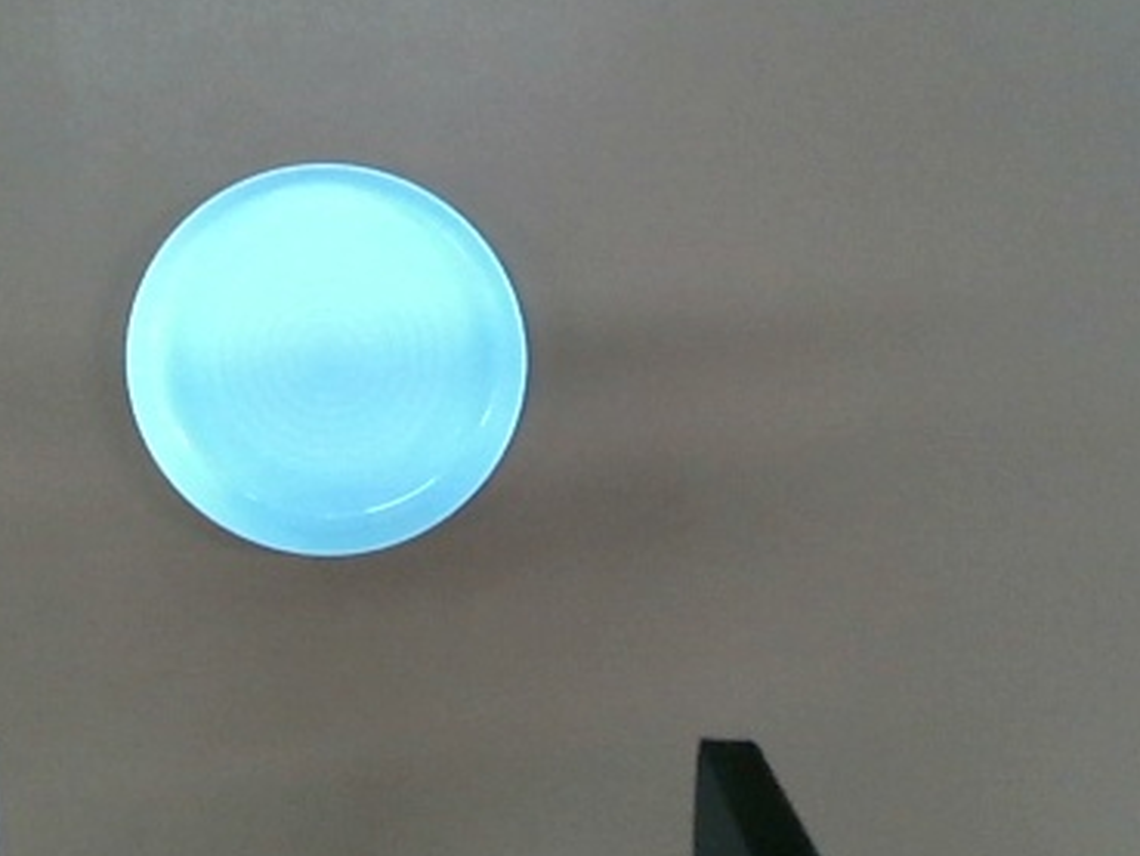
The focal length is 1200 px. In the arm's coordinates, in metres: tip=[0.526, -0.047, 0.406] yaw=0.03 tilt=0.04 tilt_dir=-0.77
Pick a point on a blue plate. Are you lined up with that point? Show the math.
Blue plate: pixel (322, 326)
Where the gripper would land: (382, 335)
Error right in the image ≈ -0.029 m
Error up in the image ≈ 0.005 m
Image right, in the arm's axes = (cos(yaw), sin(yaw)) = (cos(0.03), sin(0.03)) = (1.000, 0.030)
Image up, in the arm's axes = (-sin(yaw), cos(yaw)) = (-0.030, 1.000)
Move = error right · image right + error up · image up = -0.029 · (1.000, 0.030) + 0.005 · (-0.030, 1.000) = (-0.029, 0.004) m
New position = tip + move = (0.526, -0.047) + (-0.029, 0.004) = (0.497, -0.043) m
Length of the move = √((-0.029)² + 0.004²) = 0.029 m
Lined up (within 0.02 m)? 0.029 ≥ 0.02, so no
